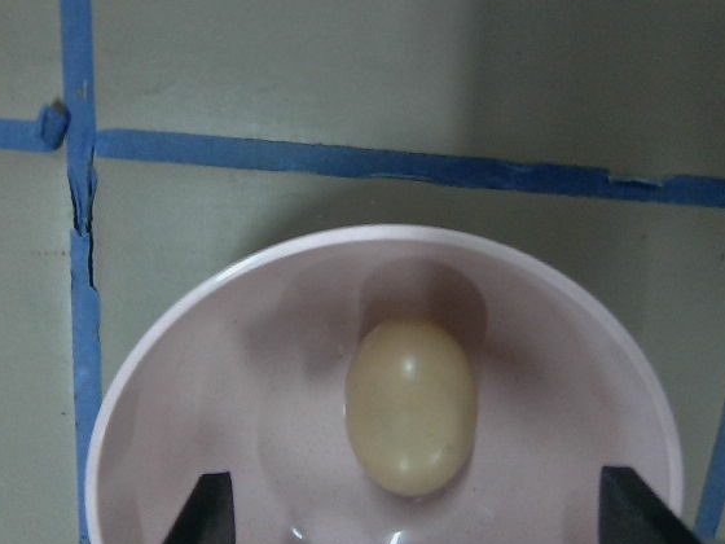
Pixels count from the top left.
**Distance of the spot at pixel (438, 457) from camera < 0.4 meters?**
Yes

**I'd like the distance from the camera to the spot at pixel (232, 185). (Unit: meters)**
0.200

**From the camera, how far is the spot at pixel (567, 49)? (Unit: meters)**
0.188

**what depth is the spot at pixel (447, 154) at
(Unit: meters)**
0.197

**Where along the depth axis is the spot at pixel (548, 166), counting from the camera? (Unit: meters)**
0.197

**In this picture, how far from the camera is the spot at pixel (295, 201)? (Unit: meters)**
0.201

